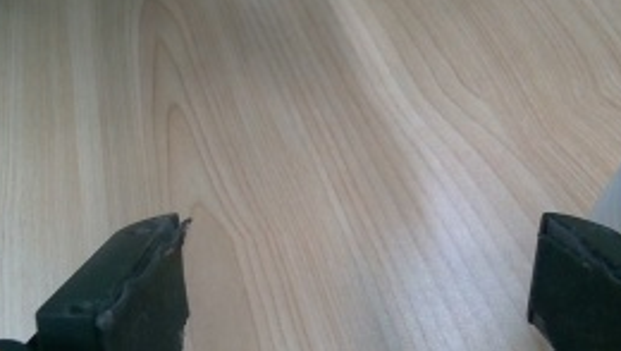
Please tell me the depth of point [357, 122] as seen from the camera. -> 0.228 m
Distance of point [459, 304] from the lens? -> 0.174 m
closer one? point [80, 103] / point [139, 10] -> point [80, 103]
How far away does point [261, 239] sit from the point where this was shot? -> 0.198 m
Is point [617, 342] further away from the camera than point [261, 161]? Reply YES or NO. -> NO
